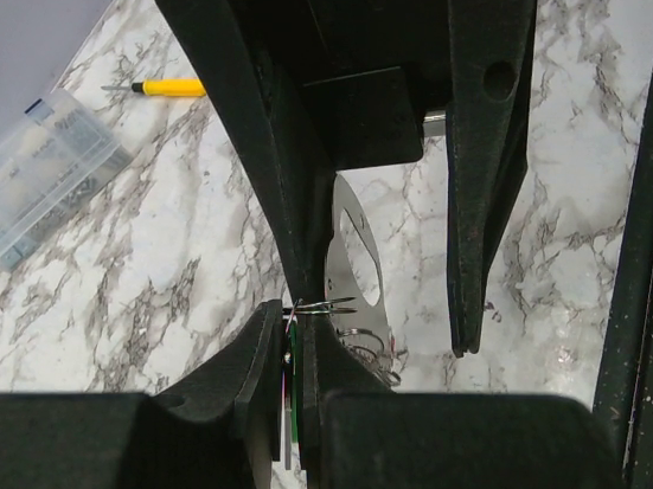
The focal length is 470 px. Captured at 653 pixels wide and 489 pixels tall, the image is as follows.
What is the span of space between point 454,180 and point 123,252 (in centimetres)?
44.7

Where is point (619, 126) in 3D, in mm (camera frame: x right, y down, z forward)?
(285, -115, 459)

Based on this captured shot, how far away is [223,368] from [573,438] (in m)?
0.07

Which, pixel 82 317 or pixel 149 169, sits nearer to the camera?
pixel 82 317

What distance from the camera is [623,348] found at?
1.234 feet

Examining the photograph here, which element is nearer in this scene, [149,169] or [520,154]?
[520,154]

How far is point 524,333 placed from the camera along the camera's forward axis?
0.39 meters

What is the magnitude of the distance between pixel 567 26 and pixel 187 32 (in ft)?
1.73

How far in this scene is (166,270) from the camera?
478 mm

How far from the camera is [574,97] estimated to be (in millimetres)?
481

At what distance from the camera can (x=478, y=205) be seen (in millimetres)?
130

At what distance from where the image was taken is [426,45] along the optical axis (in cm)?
14.3

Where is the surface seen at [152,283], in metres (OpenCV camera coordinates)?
(-0.180, 0.041, 0.474)

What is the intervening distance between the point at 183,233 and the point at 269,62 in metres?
0.39

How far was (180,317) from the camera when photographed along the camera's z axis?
45.2 cm

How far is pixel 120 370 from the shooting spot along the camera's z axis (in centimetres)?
44.1

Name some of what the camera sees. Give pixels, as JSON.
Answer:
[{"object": "keyring", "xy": [377, 330]}, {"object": "green-edged key", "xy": [289, 380]}]

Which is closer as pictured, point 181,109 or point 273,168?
point 273,168
